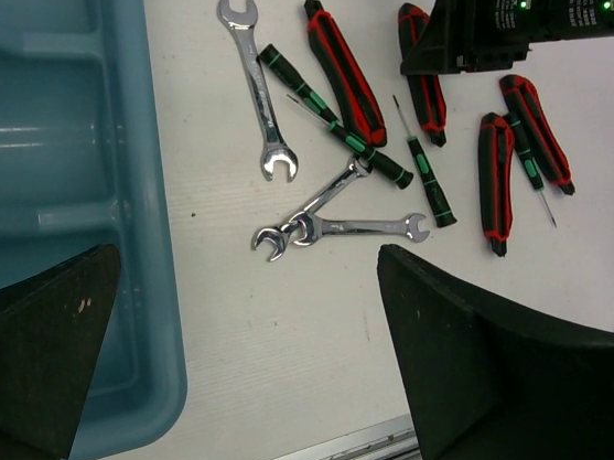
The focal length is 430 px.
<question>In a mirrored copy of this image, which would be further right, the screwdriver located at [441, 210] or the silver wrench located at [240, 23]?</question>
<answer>the silver wrench</answer>
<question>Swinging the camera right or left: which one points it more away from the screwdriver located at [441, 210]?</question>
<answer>left</answer>
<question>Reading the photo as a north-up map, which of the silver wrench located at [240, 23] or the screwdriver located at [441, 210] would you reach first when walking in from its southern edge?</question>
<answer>the screwdriver</answer>
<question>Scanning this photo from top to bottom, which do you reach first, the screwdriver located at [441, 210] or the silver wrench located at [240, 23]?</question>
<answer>the silver wrench</answer>
